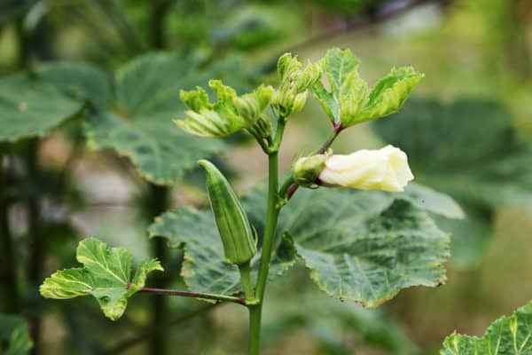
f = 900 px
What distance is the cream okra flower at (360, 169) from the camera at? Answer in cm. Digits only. 60.0
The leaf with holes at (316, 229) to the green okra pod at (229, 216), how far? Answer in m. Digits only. 0.179
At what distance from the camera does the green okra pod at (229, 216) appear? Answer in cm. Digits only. 64.7
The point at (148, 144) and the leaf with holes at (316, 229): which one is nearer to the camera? leaf with holes at (316, 229)
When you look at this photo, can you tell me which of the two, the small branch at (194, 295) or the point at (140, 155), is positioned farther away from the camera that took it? point at (140, 155)
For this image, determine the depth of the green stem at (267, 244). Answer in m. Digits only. 0.637
